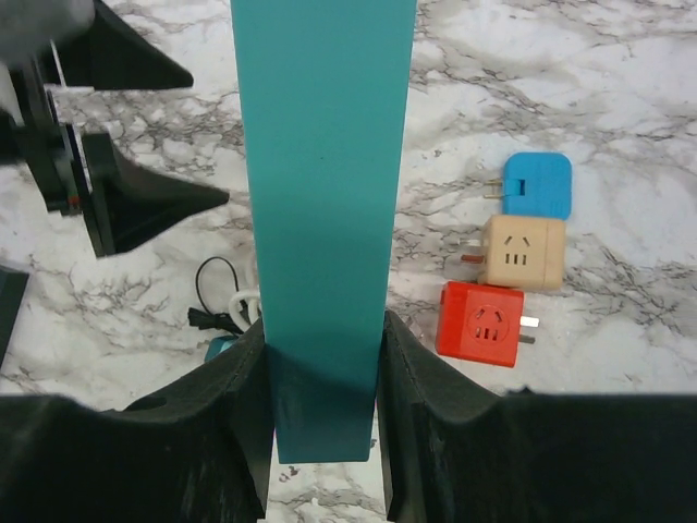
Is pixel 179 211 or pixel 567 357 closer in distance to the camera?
pixel 179 211

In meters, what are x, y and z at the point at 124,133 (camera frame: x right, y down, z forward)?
(-0.245, -0.141, 0.456)

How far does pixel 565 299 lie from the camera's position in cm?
37.7

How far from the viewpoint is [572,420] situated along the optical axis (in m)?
0.03

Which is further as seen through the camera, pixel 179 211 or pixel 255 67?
pixel 179 211

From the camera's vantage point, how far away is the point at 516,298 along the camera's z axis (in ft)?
1.06

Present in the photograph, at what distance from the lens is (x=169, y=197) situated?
0.24 metres

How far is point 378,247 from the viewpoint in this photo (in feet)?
0.32

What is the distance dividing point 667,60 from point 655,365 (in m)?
0.27

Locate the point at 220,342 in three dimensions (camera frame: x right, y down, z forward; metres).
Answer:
(-0.125, 0.075, 0.407)

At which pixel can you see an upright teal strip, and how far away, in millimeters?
[323,163], 86 millimeters

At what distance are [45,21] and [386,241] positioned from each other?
13.7cm

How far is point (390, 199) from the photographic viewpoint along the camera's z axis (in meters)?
0.09

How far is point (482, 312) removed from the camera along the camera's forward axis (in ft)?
1.08

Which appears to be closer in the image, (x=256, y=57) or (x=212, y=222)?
(x=256, y=57)

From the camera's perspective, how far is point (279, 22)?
0.07 meters

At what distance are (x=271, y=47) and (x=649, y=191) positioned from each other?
41.1cm

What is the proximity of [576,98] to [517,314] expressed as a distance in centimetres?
21.9
